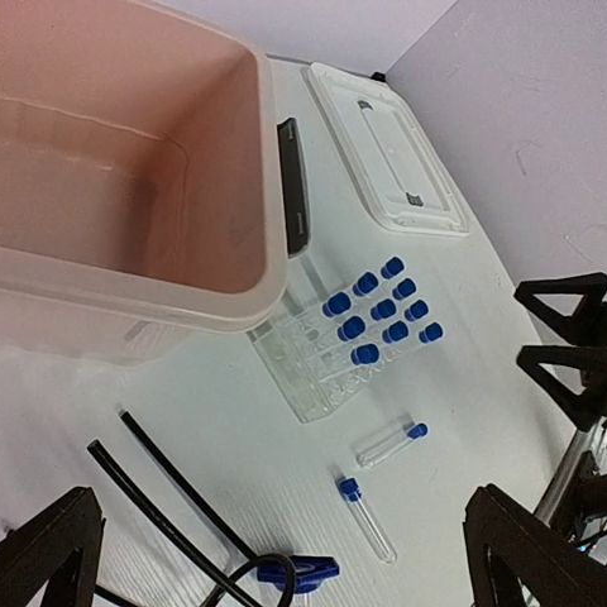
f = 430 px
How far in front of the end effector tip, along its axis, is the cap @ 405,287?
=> 237 millimeters.
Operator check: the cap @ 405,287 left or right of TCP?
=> Right.
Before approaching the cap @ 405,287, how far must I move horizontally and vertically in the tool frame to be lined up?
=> 93 millimeters right, 46 millimeters down.
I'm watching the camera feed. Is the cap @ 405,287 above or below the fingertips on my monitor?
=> Above.
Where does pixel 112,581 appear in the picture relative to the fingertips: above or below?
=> Below.
